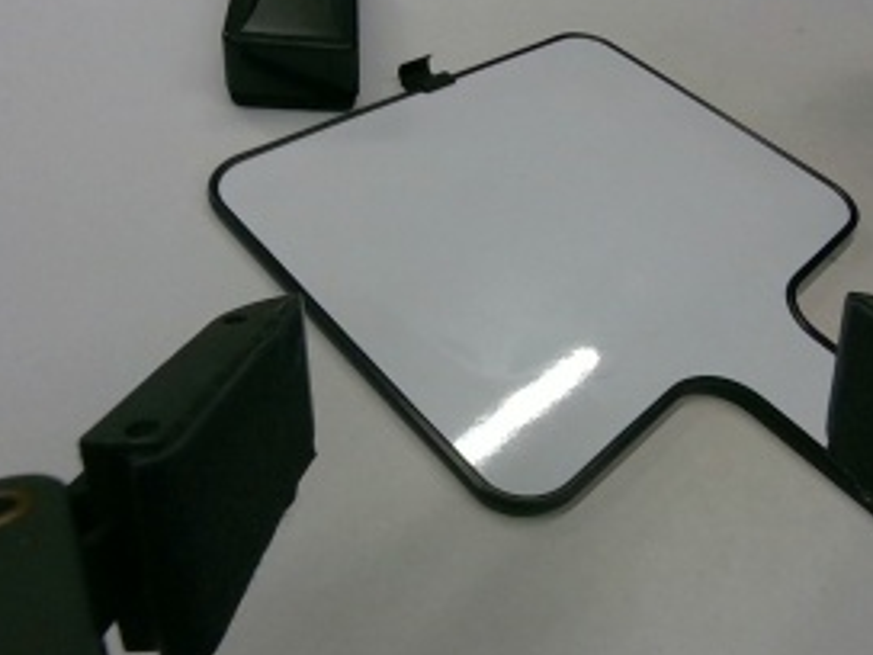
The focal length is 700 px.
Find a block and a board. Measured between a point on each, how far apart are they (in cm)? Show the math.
Block: pixel (290, 1), depth ≈ 27.1 cm
Board: pixel (527, 235), depth ≈ 24.0 cm
Difference in the image plane ≈ 13.2 cm
Depth difference = 27.1 - 24.0 = 3.1 cm
Straight-line distance = √(difference in the image plane² + depth difference²) = √(13.2² + 3.1²) = 13.6 cm
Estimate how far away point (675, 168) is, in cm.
28.1
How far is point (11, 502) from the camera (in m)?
0.062
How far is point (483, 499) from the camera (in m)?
0.175
